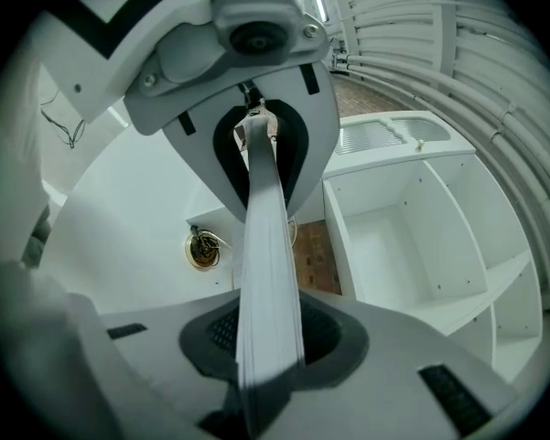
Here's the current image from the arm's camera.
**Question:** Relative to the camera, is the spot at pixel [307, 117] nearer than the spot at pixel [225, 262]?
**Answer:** yes

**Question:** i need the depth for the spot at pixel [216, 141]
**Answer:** Depth: 0.065 m.

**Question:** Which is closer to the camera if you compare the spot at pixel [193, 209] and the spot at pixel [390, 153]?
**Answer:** Should be the spot at pixel [390, 153].

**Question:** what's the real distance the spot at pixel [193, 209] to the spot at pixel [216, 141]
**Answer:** I get 0.501 m.

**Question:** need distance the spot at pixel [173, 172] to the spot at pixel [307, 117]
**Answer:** roughly 0.587 m

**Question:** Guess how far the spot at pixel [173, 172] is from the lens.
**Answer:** Estimated at 0.456 m.

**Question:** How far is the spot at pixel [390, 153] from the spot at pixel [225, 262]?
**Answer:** Somewhere around 0.708 m.

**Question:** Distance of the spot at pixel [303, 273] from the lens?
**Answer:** The camera is 0.530 m from the spot at pixel [303, 273].

